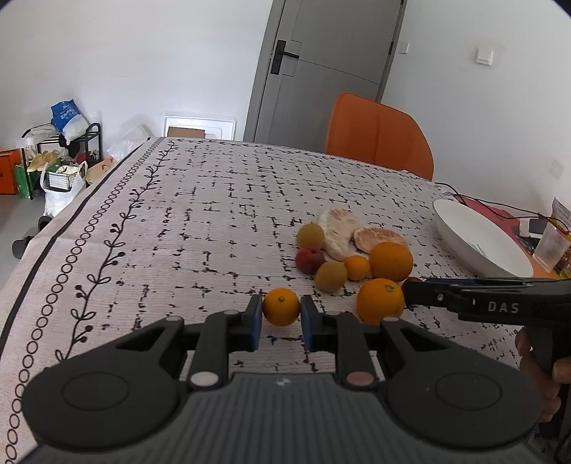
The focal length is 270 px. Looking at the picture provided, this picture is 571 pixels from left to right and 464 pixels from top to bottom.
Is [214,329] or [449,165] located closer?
[214,329]

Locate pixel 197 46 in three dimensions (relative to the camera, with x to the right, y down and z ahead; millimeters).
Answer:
(-529, -1173, 1255)

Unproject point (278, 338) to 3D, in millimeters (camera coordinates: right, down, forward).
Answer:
(-4, 66, 168)

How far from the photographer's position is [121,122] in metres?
1.407

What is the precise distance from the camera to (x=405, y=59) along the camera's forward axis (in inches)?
51.99

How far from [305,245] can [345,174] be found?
0.278 meters

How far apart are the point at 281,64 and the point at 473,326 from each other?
1693 millimetres

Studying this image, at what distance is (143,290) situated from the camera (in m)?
0.171

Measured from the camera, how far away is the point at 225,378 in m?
0.061

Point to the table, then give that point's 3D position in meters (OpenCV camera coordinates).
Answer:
(214, 200), at (-0.077, -0.042, 0.289)

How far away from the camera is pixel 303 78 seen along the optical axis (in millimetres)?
1484

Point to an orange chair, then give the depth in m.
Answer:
[378, 137], 0.856 m

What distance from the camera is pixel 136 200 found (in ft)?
0.846

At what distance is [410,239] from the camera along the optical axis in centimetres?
32.4

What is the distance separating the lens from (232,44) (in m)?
1.288

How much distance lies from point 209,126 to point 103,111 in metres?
0.779

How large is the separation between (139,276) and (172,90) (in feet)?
5.412

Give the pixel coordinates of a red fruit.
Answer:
(309, 260)

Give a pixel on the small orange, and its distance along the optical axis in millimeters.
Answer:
[281,306], 140 millimeters

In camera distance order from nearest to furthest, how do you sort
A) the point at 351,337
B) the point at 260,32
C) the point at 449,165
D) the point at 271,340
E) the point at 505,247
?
1. the point at 351,337
2. the point at 271,340
3. the point at 505,247
4. the point at 449,165
5. the point at 260,32

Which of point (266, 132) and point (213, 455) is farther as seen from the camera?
point (266, 132)
